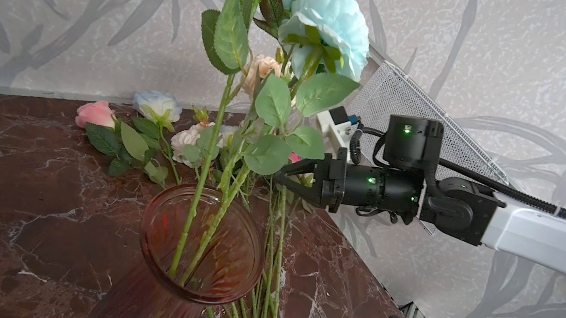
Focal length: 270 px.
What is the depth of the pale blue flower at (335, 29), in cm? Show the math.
Physical size ≈ 6.6 cm
Opposite edges: (292, 5), (368, 48)
Apparent size = sqrt((368 - 292)^2 + (48 - 5)^2) = 87 px
Depth = focal length * physical size / apparent size = 270 * 6.6 / 87 = 20.5 cm
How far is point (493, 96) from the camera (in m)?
0.595
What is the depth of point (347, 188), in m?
0.366
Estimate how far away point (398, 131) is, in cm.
34.6
